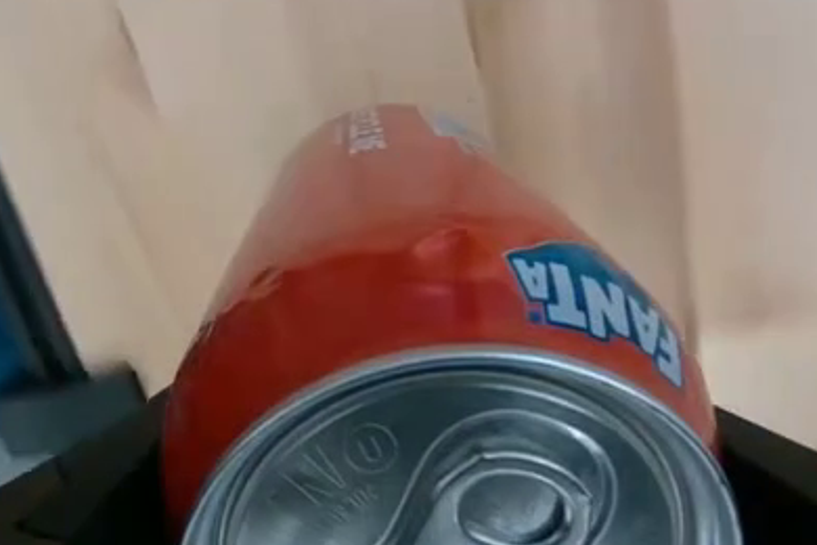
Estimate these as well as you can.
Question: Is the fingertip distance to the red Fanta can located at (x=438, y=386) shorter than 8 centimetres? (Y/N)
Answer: Y

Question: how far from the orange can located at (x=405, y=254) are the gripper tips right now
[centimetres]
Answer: 5

